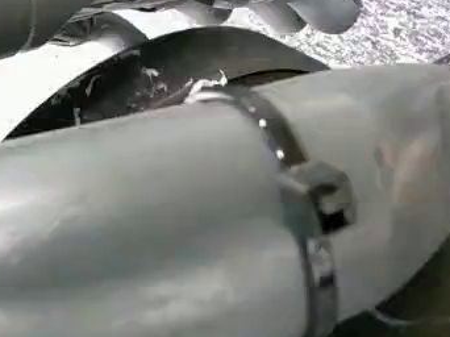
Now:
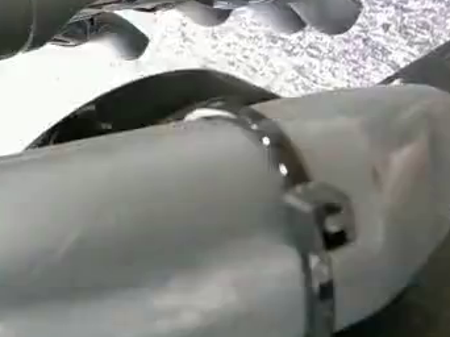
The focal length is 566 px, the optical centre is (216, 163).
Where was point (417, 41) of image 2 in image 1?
[427, 49]
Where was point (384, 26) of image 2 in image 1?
[395, 31]
